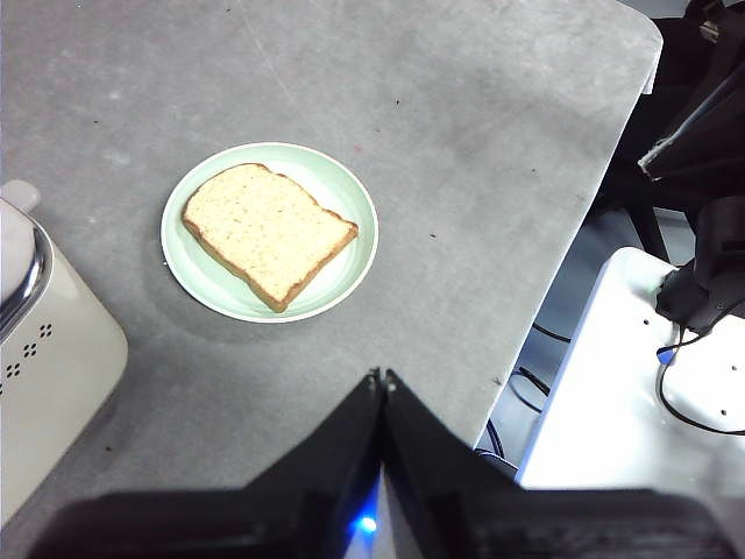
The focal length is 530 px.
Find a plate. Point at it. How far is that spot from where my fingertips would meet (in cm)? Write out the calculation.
Where the fingertips would meet: at (385, 407), depth ≈ 12.3 cm
Plate: at (321, 175), depth ≈ 54.9 cm
Forward = object depth − fingertip depth = 54.9 − 12.3 = 42.6 cm
Right of the fingertips ≈ -6.2 cm
Down from the fingertips ≈ -13.9 cm
Distance = √(forward² + right² + down²) = √(42.6² + (-6.2)² + (-13.9)²) = 45.2 cm
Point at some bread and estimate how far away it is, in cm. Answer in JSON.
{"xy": [254, 220], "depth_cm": 51.2}
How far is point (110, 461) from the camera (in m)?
0.417
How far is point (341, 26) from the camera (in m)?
0.667
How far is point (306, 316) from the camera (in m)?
0.464
